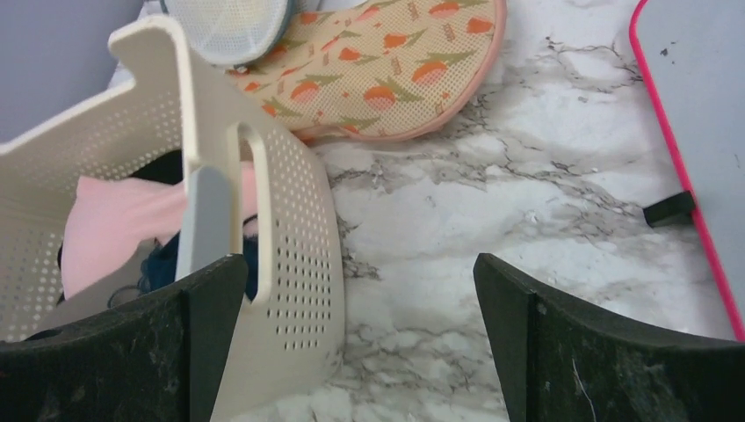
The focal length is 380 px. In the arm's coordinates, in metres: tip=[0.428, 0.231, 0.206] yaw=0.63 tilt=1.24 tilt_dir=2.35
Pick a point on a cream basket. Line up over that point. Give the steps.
Cream basket: pixel (301, 280)
Where the gripper would land: (455, 303)
Offset right in the picture ~ -0.093 m
Offset up in the picture ~ 0.013 m
Picture right, in the arm's axes = (cos(yaw), sin(yaw)) = (cos(0.63), sin(0.63)) = (0.808, 0.589)
Picture up, in the arm's axes = (-sin(yaw), cos(yaw)) = (-0.589, 0.808)
Move = offset right * picture right + offset up * picture up = -0.093 * (0.808, 0.589) + 0.013 * (-0.589, 0.808) = (-0.083, -0.044) m
Target = tip + move = (0.428, 0.231) + (-0.083, -0.044) = (0.345, 0.187) m
Length of the move = sqrt((-0.083)**2 + (-0.044)**2) = 0.094 m
Lined up before moving (within 0.02 m)? 0.094 >= 0.02, so no
